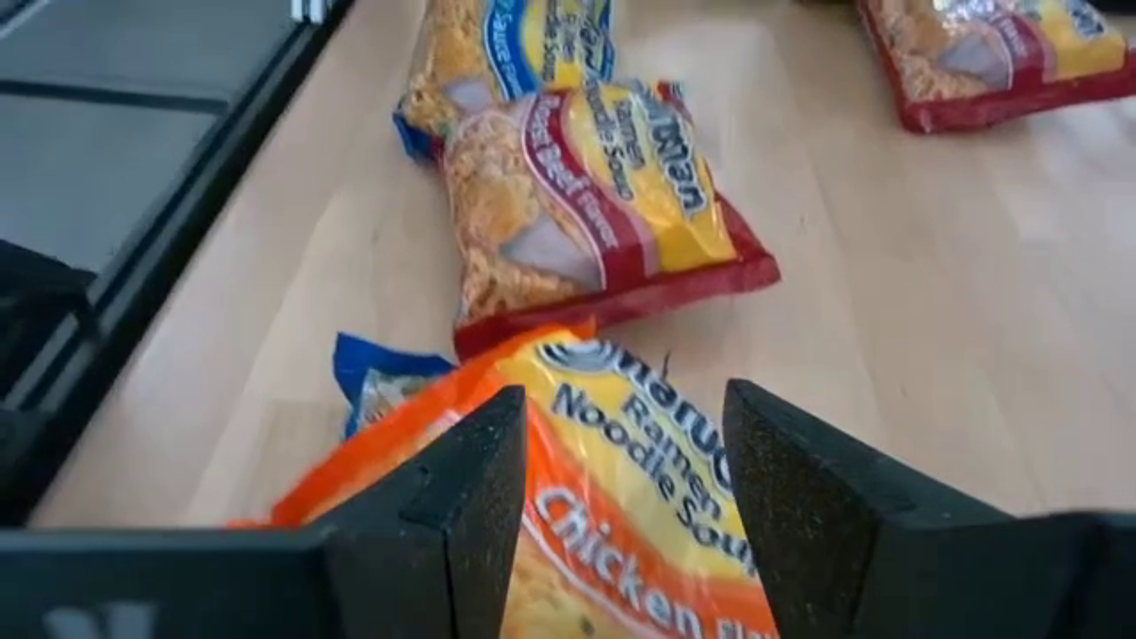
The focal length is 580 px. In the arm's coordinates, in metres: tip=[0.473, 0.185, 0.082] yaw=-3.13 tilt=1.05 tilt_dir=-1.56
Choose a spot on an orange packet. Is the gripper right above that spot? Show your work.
Orange packet: at (586, 506)
Spot straight below the gripper: (613, 473)
Gap right in the image ≈ -0.006 m
Gap up in the image ≈ -0.008 m
Image right, in the arm's axes = (cos(yaw), sin(yaw)) = (cos(-3.13), sin(-3.13)) = (-1.000, -0.012)
Image up, in the arm's axes = (-sin(yaw), cos(yaw)) = (0.012, -1.000)
Move = gap right * image right + gap up * image up = -0.006 * (-1.000, -0.012) + (-0.008) * (0.012, -1.000) = (0.006, 0.008) m
Target = tip + move = (0.473, 0.185) + (0.006, 0.008) = (0.479, 0.193) m
Distance to move = sqrt(0.006^2 + 0.008^2) = 0.010 m
Lined up (within 0.02 m)? 0.010 < 0.02, so yes
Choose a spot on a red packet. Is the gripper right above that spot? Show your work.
Red packet: at (595, 213)
Spot straight below the gripper: (613, 473)
Gap right in the image ≈ -0.002 m
Gap up in the image ≈ 0.091 m
Image right, in the arm's axes = (cos(yaw), sin(yaw)) = (cos(-3.13), sin(-3.13)) = (-1.000, -0.012)
Image up, in the arm's axes = (-sin(yaw), cos(yaw)) = (0.012, -1.000)
Move = gap right * image right + gap up * image up = -0.002 * (-1.000, -0.012) + 0.091 * (0.012, -1.000) = (0.003, -0.091) m
Target = tip + move = (0.473, 0.185) + (0.003, -0.091) = (0.476, 0.094) m
Distance to move = sqrt(0.003^2 + (-0.091)^2) = 0.091 m
Lined up (within 0.02 m)? 0.091 >= 0.02, so no
